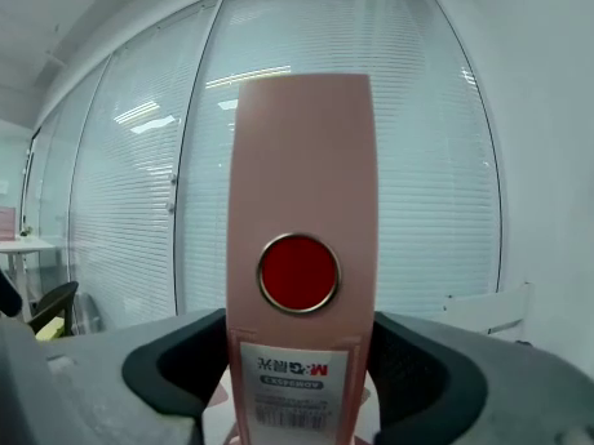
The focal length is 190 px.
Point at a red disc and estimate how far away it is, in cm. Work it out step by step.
Position in the image: (298, 274)
Endpoints: (257, 274), (338, 274)
Size in pixels = 338 − 257 = 81 px
Physical size ≈ 2.8 cm
Distance = focal length × physical size ÷ size in pixels = 190 × 2.8 ÷ 81 = 6.6 cm
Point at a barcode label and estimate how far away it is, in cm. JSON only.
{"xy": [296, 387], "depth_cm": 6.4}
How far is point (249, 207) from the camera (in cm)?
6.8
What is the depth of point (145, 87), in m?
0.75
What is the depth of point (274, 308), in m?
0.07
